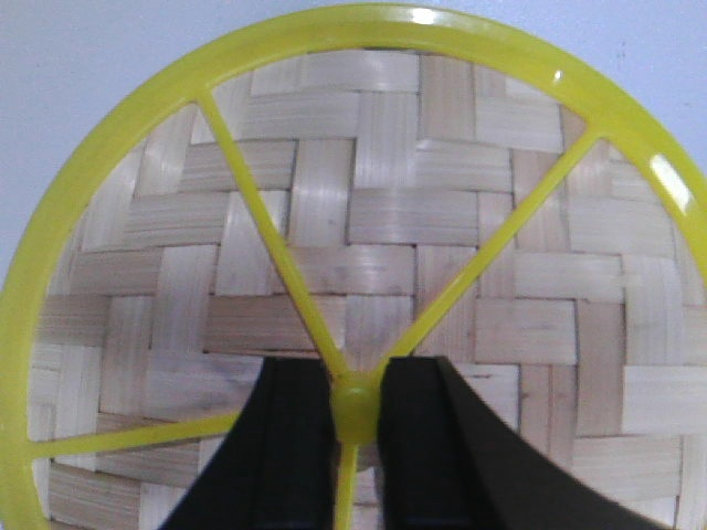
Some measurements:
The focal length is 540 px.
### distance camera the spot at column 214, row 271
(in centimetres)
13.8

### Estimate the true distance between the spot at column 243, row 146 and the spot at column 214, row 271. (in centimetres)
3.6

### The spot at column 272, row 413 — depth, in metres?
0.093

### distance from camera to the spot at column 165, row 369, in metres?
0.133

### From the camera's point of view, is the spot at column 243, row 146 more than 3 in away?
Yes.

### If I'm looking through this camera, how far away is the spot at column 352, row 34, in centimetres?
15.8

